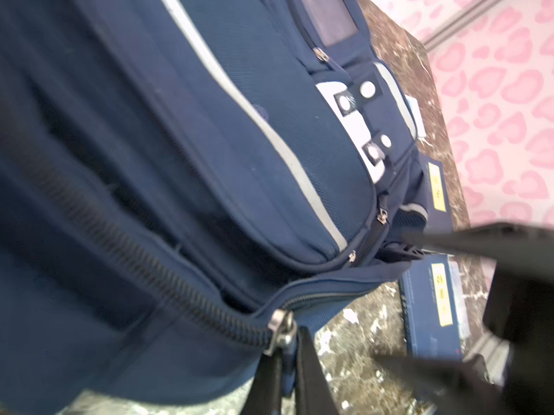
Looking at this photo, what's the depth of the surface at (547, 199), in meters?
0.516m

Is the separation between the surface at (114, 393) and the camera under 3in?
No

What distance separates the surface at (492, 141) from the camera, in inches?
23.2in

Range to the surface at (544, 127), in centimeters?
51.5cm

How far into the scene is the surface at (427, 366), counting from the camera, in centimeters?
13.9cm

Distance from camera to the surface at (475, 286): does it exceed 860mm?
No

